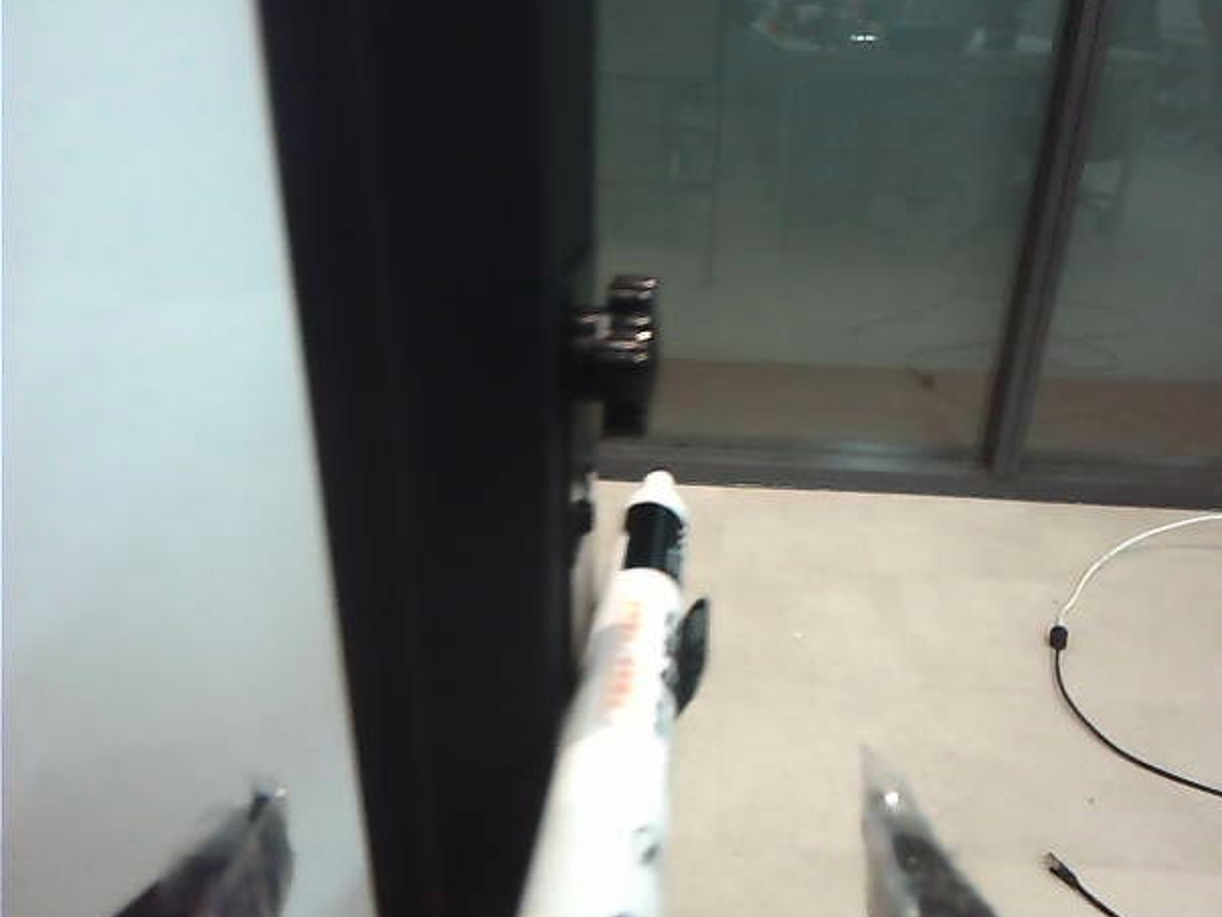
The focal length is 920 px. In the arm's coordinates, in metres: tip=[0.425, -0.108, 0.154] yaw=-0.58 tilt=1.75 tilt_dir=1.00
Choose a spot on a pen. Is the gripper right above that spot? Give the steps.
Pen: at (616, 747)
Where the gripper would land: (572, 865)
Error right in the image ~ 0.003 m
Error up in the image ~ 0.019 m
Image right, in the arm's axes = (cos(yaw), sin(yaw)) = (cos(-0.58), sin(-0.58)) = (0.836, -0.548)
Image up, in the arm's axes = (-sin(yaw), cos(yaw)) = (0.548, 0.836)
Move = error right * image right + error up * image up = 0.003 * (0.836, -0.548) + 0.019 * (0.548, 0.836) = (0.013, 0.014) m
Target = tip + move = (0.425, -0.108) + (0.013, 0.014) = (0.438, -0.094) m
Length of the move = sqrt(0.013**2 + 0.014**2) = 0.019 m
Lined up (within 0.02 m)? 0.019 < 0.02, so yes
